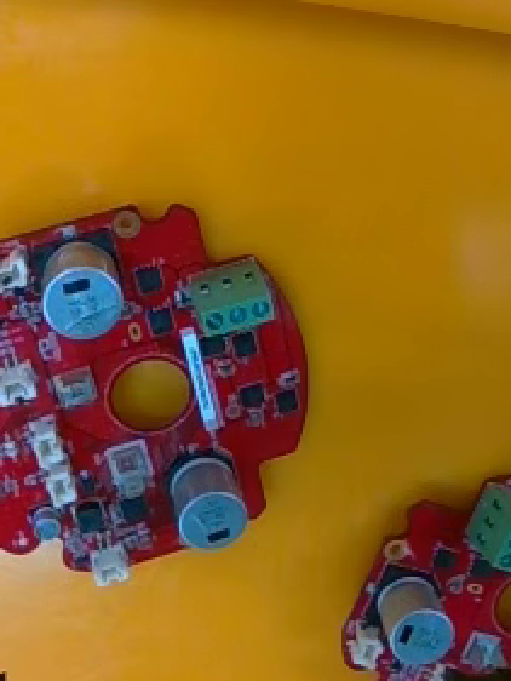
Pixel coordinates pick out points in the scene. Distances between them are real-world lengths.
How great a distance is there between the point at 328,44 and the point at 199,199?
4.3 centimetres

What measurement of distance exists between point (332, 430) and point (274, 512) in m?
0.03

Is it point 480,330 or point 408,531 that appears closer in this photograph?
point 480,330

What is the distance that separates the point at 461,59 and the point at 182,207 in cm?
6.7

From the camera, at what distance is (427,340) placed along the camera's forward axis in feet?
0.75

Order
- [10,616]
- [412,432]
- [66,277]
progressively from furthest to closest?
[10,616] → [412,432] → [66,277]

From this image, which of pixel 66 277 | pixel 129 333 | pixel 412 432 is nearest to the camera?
pixel 66 277

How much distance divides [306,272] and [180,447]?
0.169ft

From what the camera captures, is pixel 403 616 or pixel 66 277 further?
pixel 403 616

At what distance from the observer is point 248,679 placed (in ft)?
0.91

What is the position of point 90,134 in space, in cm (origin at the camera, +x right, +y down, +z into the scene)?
(-3.5, -4.4, 19.8)

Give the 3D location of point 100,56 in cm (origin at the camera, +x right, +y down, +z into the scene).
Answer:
(-3.2, -5.8, 19.0)

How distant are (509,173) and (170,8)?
82 mm

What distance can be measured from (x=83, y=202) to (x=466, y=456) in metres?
0.12

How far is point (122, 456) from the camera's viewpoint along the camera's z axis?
0.23 metres

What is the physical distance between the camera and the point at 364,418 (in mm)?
237

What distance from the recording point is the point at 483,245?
21.6cm

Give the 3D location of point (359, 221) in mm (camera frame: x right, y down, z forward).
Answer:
(23, -27, 212)

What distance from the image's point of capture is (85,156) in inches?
7.88

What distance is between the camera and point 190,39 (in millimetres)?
190

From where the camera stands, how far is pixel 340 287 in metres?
0.22

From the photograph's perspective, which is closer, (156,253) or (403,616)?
(156,253)

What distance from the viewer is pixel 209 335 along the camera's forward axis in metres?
0.21
